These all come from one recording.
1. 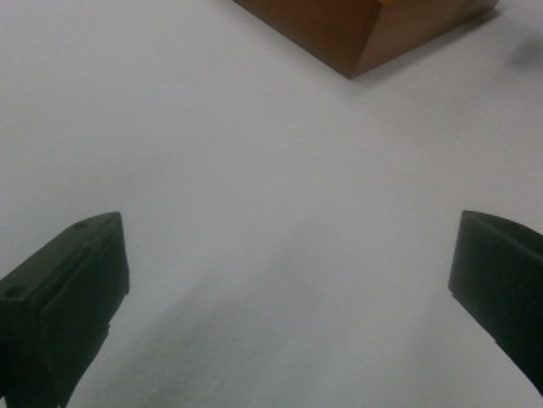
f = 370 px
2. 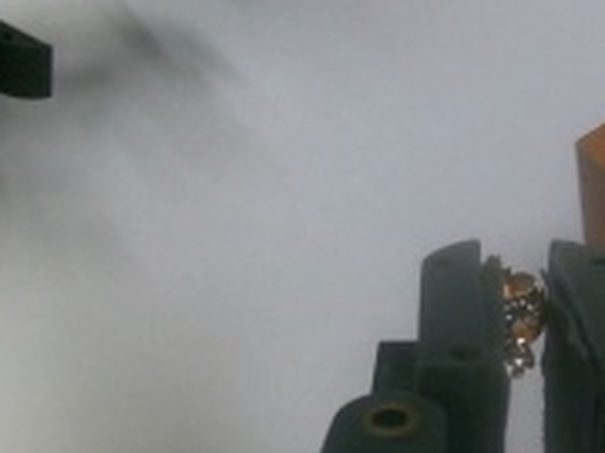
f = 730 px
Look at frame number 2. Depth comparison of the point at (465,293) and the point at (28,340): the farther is the point at (28,340).
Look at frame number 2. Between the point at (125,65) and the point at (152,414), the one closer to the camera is the point at (152,414).
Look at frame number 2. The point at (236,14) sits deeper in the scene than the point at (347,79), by 5.8cm.
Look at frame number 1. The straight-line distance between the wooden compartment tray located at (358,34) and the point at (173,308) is 19.3cm.
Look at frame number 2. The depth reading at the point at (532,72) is 25.9cm.
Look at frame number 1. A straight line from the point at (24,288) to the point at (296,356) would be 9.4cm long.
